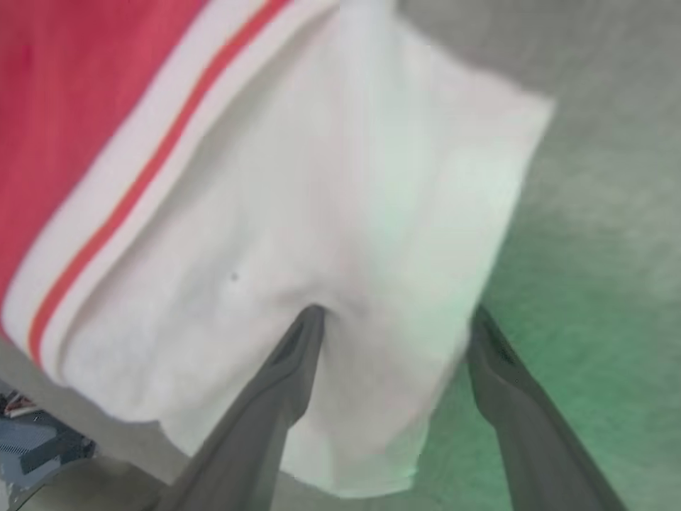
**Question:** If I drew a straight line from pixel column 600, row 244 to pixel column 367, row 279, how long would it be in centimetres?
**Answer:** 6.5

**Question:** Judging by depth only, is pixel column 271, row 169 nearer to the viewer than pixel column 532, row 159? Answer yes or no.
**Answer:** no

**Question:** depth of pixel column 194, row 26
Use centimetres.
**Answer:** 10.9

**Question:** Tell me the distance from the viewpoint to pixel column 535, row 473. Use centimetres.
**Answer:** 5.8

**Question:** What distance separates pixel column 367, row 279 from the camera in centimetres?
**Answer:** 10.2

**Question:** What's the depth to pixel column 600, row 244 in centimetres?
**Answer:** 8.7

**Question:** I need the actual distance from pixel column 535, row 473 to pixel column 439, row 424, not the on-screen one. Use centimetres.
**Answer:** 5.7

